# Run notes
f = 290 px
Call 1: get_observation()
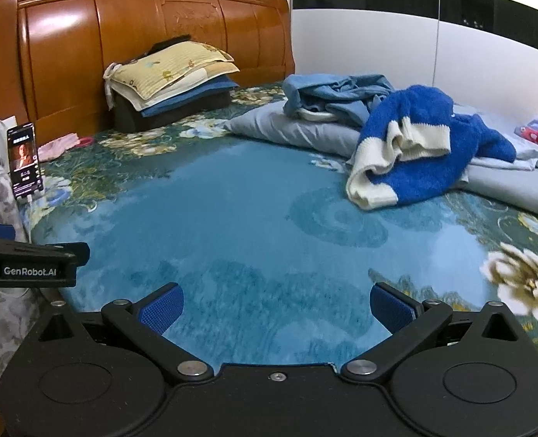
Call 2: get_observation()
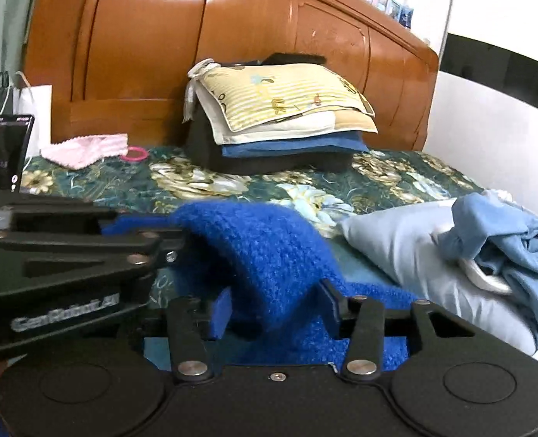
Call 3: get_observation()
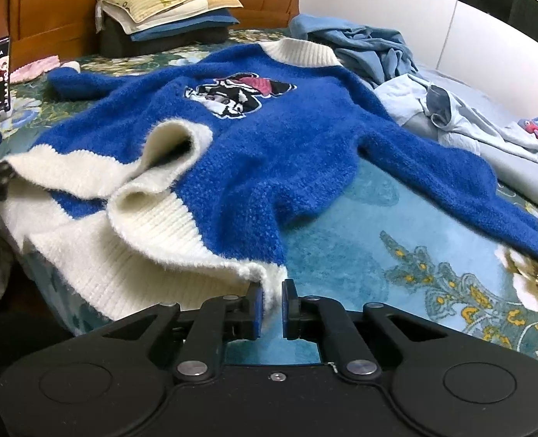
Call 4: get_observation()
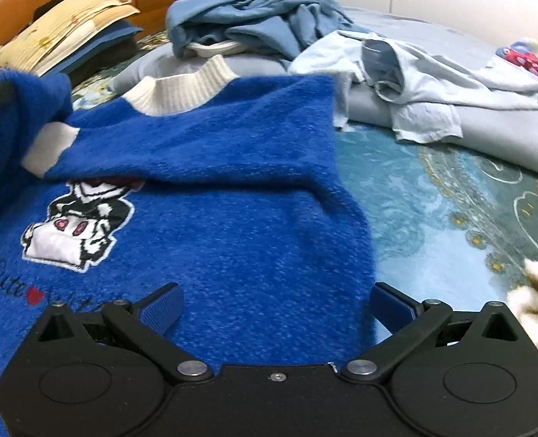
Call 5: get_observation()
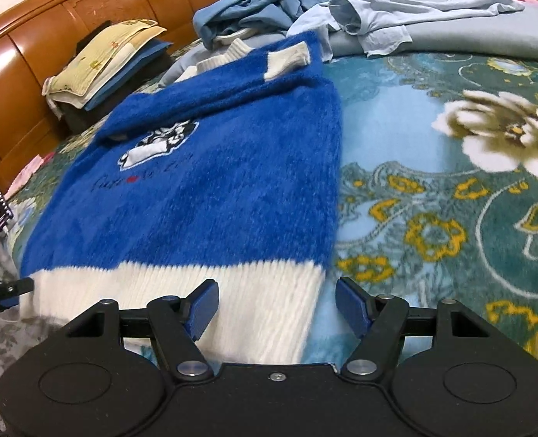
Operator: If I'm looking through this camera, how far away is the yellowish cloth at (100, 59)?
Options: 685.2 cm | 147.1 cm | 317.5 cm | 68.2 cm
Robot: 68.2 cm
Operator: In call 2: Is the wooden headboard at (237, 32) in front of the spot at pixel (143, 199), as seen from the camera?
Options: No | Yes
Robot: No
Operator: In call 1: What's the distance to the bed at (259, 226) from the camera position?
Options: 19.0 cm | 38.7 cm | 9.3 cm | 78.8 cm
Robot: 38.7 cm
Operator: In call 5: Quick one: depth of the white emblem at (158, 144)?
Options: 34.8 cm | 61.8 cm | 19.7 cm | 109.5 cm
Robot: 34.8 cm
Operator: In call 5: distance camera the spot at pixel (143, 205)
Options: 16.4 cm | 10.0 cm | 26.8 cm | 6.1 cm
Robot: 26.8 cm
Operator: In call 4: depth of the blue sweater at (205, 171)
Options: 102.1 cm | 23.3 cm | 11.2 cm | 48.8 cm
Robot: 23.3 cm
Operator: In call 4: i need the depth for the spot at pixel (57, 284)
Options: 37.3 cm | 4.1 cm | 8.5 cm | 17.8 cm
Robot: 17.8 cm
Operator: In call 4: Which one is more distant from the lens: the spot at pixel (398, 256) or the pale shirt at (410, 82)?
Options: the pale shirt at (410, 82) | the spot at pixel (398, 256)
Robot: the pale shirt at (410, 82)
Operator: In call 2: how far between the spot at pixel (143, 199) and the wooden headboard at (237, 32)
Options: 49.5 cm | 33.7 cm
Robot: 49.5 cm
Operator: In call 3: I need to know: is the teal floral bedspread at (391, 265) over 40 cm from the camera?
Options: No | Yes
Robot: No
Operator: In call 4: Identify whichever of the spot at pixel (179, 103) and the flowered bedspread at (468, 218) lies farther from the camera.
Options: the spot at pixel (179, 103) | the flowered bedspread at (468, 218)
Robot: the spot at pixel (179, 103)
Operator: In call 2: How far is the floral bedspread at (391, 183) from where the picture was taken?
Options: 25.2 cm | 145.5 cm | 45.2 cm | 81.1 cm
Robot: 81.1 cm
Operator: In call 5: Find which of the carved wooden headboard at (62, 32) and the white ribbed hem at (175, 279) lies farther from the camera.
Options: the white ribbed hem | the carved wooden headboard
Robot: the carved wooden headboard
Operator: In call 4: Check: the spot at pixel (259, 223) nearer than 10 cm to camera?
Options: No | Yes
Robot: No
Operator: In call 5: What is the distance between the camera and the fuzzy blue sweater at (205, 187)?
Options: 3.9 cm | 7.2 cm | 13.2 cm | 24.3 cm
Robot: 24.3 cm
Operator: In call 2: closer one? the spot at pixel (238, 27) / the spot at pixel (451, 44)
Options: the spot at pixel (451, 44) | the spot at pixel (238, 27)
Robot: the spot at pixel (238, 27)
